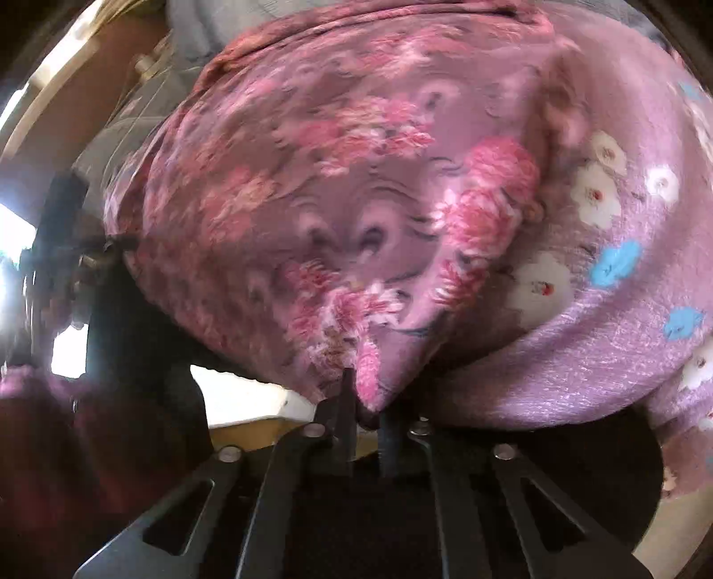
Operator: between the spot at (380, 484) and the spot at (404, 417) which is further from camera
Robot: The spot at (404, 417)
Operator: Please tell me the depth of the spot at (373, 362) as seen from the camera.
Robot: Approximately 9.4 centimeters
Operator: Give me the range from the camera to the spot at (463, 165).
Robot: Approximately 8.5 centimeters
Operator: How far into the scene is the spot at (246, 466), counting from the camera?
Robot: Approximately 6.3 centimeters
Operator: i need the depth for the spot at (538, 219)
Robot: Approximately 7.9 centimeters
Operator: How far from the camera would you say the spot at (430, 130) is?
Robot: Approximately 9.2 centimeters
